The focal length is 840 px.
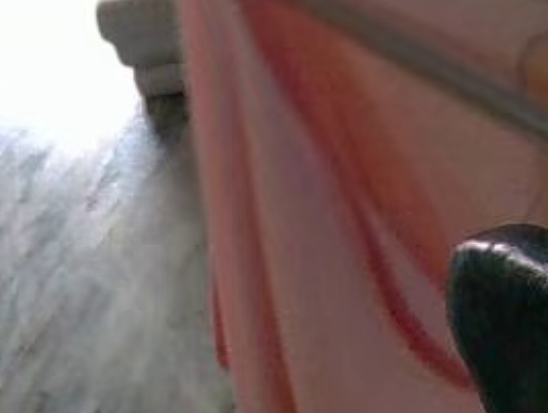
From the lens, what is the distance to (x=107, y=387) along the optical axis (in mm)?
1019

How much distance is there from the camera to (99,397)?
100.6 cm

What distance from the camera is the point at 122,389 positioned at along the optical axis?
3.327 feet

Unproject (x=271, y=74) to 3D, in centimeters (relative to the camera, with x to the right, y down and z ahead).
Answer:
(-0.1, -3.4, 22.3)

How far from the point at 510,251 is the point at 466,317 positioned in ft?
0.035

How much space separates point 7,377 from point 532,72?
972 mm

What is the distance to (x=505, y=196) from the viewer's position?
197 millimetres

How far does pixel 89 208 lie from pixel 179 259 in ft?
0.668

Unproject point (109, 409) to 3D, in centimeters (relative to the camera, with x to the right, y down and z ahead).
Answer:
(-19.6, 24.4, 99.1)

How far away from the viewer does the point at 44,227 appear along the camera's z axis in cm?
127.3

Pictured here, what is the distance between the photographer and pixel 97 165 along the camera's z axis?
54.19 inches

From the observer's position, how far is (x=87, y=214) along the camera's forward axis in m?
1.283

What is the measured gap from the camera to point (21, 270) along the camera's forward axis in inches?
47.30

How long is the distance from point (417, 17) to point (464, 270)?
12.0 cm

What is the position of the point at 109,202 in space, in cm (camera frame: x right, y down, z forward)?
(-25.7, -0.7, 129.9)

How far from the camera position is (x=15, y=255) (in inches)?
48.36
